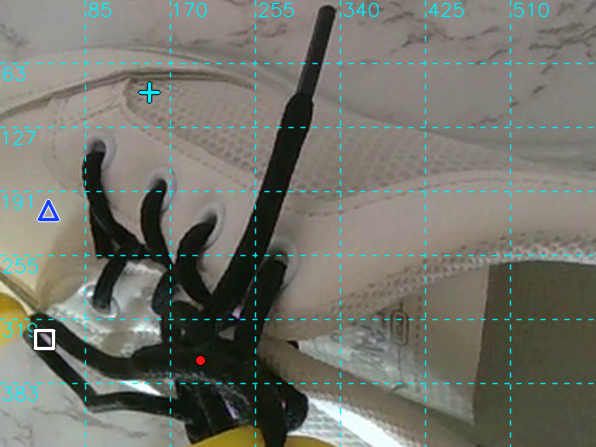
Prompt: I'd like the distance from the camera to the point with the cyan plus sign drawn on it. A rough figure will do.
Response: 16 cm

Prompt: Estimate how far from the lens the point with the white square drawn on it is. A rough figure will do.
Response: 18 cm

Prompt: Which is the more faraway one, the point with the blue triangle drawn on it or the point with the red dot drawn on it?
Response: the point with the blue triangle drawn on it

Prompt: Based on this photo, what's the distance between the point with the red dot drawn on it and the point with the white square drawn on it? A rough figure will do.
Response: 8 cm

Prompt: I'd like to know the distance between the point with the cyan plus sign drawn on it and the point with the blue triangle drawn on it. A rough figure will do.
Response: 4 cm

